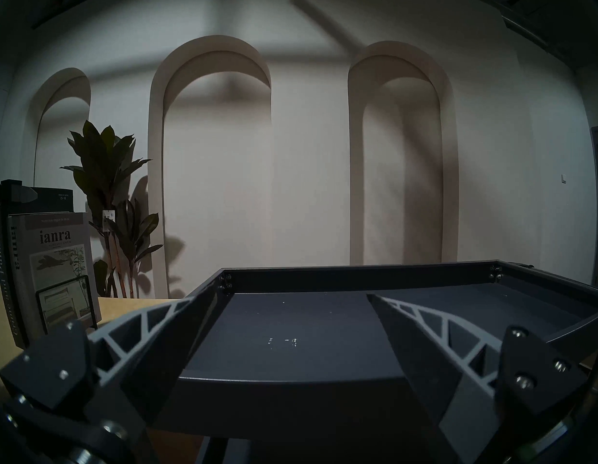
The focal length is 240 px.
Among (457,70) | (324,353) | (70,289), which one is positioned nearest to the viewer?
(324,353)

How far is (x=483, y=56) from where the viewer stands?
1.498 meters

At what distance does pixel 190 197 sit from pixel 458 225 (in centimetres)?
189.6

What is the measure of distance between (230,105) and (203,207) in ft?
2.437

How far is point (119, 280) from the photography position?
1.383 metres

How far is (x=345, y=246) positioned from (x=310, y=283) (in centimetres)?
105.7

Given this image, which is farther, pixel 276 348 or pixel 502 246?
pixel 502 246

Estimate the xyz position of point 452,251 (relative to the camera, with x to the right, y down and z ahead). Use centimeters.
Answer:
(111.1, 13.8, 162.7)

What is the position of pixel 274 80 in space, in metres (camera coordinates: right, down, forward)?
(-0.153, -0.959, 1.415)

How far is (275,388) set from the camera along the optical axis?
159 mm

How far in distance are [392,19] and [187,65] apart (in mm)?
1531

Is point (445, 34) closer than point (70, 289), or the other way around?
point (70, 289)

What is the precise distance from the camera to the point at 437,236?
1755mm

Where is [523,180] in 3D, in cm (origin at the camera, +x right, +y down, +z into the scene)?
(177.1, -40.7, 158.2)

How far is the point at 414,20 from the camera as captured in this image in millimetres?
1444

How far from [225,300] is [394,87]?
6.300ft

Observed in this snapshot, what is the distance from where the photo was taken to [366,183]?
169.5 cm

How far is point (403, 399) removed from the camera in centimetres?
16.4

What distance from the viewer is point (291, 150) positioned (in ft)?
4.778

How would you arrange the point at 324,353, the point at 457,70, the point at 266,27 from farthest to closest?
the point at 457,70
the point at 266,27
the point at 324,353

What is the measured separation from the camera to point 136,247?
4.500 feet

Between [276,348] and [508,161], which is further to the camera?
[508,161]

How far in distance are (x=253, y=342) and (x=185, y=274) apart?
1559 millimetres
